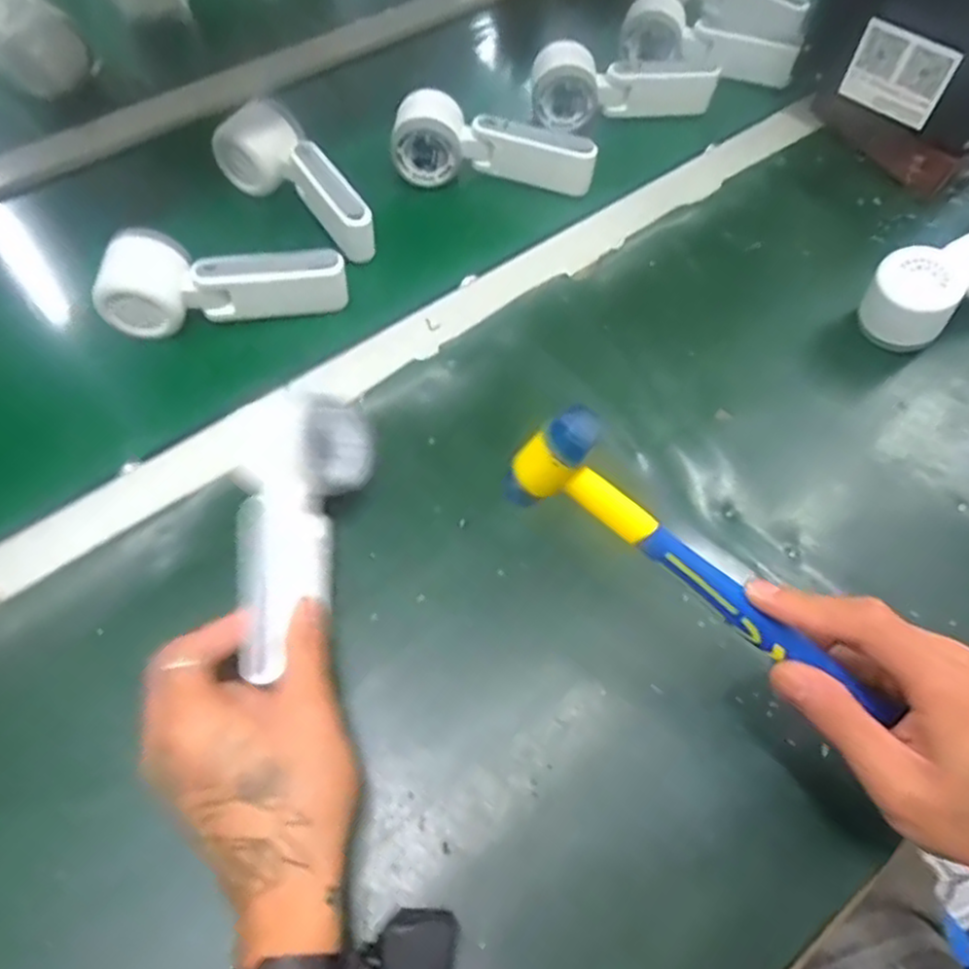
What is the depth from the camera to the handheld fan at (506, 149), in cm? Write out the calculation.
Edges: (393, 127), (588, 188)
Physical span across the line of sight ≈ 16.9 cm
Apparent span = √((588 - 393)² + (188 - 127)²) = 204 px
Focal length ≈ 730 px
Distance = focal length · physical span / apparent span = 730 · 16.9 / 204 = 60.5 cm
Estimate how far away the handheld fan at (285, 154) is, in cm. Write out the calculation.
Edges: (235, 111), (364, 263)
Physical span across the line of sight ≈ 15.2 cm
Apparent span = √((364 - 235)² + (263 - 111)²) = 199 px
Distance = focal length · physical span / apparent span = 730 · 15.2 / 199 = 55.8 cm
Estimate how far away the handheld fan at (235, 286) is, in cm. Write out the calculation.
Edges: (91, 288), (348, 288)
Physical span across the line of sight ≈ 17.8 cm
Apparent span = 348 - 91 = 257 px
Distance = focal length · physical span / apparent span = 730 · 17.8 / 257 = 50.6 cm
